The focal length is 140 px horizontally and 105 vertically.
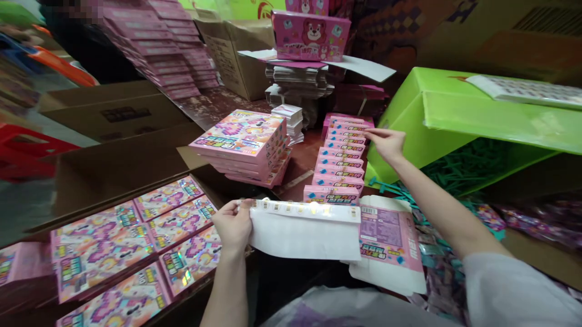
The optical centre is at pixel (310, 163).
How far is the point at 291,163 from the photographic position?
0.599m

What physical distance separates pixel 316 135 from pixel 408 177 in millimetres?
532

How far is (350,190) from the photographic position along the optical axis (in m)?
0.354

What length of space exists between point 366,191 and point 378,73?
1.787 feet

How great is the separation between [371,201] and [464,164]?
421mm

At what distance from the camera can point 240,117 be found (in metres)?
0.343

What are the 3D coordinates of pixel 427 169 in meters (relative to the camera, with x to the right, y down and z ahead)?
(0.458, 0.033, 0.564)

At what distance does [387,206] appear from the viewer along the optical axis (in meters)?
0.468

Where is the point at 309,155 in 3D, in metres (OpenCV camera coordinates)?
(-0.006, -0.041, 0.647)

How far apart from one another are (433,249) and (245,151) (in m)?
0.602

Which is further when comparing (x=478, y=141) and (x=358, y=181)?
(x=478, y=141)

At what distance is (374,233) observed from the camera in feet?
1.350

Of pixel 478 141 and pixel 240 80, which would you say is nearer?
pixel 478 141

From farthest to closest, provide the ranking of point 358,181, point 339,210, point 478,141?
point 478,141, point 358,181, point 339,210

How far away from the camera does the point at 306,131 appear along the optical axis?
0.751 meters

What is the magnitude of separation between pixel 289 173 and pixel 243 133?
31.0 centimetres

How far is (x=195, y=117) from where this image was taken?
794 mm

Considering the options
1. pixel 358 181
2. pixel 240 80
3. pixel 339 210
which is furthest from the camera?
pixel 240 80

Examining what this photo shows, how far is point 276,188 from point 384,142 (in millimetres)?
394

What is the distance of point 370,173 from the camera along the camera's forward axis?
22.65 inches

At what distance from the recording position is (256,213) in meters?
0.278

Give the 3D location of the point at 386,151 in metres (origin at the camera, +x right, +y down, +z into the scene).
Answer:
(0.167, -0.034, 0.319)
